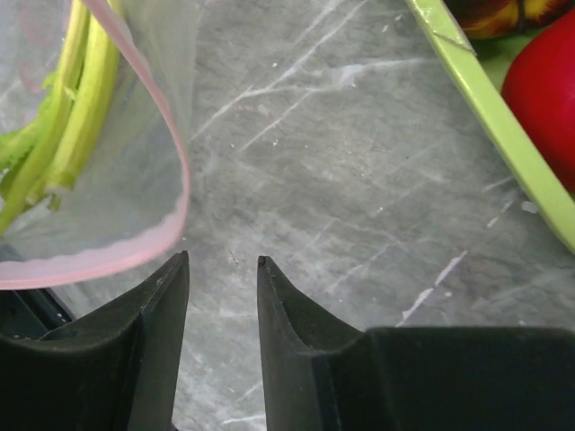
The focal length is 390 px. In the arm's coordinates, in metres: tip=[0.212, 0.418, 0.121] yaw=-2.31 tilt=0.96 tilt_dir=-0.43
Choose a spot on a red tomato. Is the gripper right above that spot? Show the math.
Red tomato: pixel (555, 90)
Spot straight below the gripper: (294, 246)
Error right in the picture ≈ 0.117 m
Error up in the picture ≈ 0.063 m
Picture right, in the arm's axes = (cos(yaw), sin(yaw)) = (cos(-2.31), sin(-2.31)) = (-0.674, -0.739)
Picture up, in the arm's axes = (-sin(yaw), cos(yaw)) = (0.739, -0.674)
Move = error right · picture right + error up · picture up = 0.117 · (-0.674, -0.739) + 0.063 · (0.739, -0.674) = (-0.032, -0.129) m
Goal = tip + move = (0.212, 0.418) + (-0.032, -0.129) = (0.180, 0.289) m
Length of the move = √((-0.032)² + (-0.129)²) = 0.133 m
Lined up (within 0.02 m)? 0.133 ≥ 0.02, so no
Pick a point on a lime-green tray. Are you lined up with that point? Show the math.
Lime-green tray: pixel (476, 62)
Spot straight below the gripper: (294, 246)
Error right in the picture ≈ 0.090 m
Error up in the picture ≈ 0.072 m
Picture right, in the arm's axes = (cos(yaw), sin(yaw)) = (cos(-2.31), sin(-2.31)) = (-0.674, -0.739)
Picture up, in the arm's axes = (-sin(yaw), cos(yaw)) = (0.739, -0.674)
Move = error right · picture right + error up · picture up = 0.090 · (-0.674, -0.739) + 0.072 · (0.739, -0.674) = (-0.007, -0.115) m
Goal = tip + move = (0.212, 0.418) + (-0.007, -0.115) = (0.205, 0.303) m
Length of the move = √((-0.007)² + (-0.115)²) = 0.115 m
Lined up (within 0.02 m)? 0.115 ≥ 0.02, so no
